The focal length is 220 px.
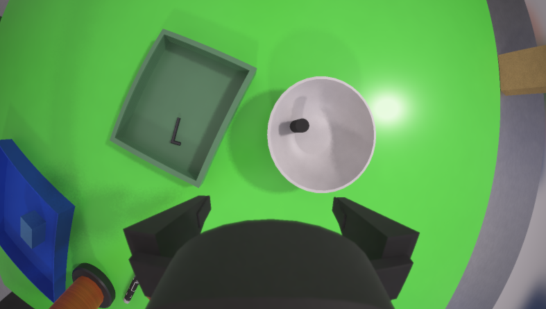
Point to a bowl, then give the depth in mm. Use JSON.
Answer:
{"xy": [327, 136], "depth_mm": 282}

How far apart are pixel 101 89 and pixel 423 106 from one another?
49.8 cm

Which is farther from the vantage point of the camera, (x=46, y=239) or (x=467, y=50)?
(x=467, y=50)

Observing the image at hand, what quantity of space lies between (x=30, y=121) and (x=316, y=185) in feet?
1.605

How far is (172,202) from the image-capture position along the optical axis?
26.6cm

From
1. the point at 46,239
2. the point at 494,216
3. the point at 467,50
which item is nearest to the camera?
the point at 46,239

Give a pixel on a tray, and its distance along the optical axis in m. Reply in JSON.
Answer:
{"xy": [186, 96], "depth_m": 0.255}

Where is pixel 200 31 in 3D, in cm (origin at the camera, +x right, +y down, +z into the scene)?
(-9.6, -16.3, 25.2)

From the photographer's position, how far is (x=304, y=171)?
26.8cm

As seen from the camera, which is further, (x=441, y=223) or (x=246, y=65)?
(x=441, y=223)

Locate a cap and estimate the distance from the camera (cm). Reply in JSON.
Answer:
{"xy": [300, 126], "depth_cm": 24.2}

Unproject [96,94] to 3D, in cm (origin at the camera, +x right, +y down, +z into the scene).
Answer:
(-25.1, -8.7, 23.7)

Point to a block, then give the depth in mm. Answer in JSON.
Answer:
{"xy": [37, 228], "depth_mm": 208}

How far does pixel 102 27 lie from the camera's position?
227 millimetres

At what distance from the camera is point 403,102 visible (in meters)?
0.299

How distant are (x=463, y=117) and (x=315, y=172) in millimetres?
344

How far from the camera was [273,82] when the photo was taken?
27.1 centimetres

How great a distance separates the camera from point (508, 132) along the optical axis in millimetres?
1299

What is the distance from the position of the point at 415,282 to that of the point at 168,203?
49.0 centimetres

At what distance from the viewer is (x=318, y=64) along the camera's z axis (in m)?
0.276

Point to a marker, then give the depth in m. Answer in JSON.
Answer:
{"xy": [131, 290], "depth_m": 0.255}

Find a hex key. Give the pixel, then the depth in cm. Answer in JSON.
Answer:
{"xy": [175, 133], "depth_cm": 25.3}

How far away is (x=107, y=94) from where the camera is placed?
0.241m
